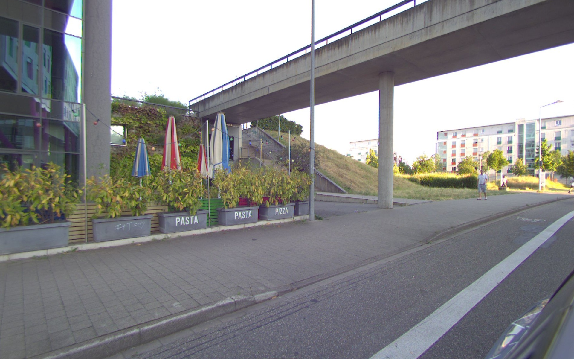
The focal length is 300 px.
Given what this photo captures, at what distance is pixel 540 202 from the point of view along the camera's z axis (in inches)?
609

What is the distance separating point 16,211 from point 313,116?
23.1 ft

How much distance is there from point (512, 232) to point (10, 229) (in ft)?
35.5

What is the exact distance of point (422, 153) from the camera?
235 feet

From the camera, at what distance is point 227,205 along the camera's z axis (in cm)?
740

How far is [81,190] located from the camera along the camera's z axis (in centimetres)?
553

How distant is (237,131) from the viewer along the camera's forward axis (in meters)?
23.9

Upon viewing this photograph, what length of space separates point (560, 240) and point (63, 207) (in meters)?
10.4

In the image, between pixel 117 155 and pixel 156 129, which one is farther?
pixel 156 129

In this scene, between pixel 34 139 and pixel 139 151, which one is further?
pixel 139 151

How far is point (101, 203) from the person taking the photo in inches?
229

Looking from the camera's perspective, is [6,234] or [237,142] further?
[237,142]

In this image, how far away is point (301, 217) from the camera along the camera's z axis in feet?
29.6

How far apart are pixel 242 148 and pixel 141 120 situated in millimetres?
9200

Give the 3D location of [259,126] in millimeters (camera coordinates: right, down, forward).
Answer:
(-2153, -4406, 27605)

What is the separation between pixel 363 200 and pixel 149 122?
14.0 meters

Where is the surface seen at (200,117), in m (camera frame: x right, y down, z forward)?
(-6.03, -4.10, 21.68)

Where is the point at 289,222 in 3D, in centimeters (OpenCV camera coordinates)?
(17, 125, 836)

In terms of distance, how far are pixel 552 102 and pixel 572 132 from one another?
68946 millimetres

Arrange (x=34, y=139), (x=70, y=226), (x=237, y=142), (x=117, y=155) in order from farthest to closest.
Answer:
(x=237, y=142), (x=117, y=155), (x=34, y=139), (x=70, y=226)

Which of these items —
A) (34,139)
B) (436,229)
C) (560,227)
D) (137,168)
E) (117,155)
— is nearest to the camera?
(436,229)

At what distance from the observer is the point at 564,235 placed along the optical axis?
7.46 metres

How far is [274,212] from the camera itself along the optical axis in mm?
8184
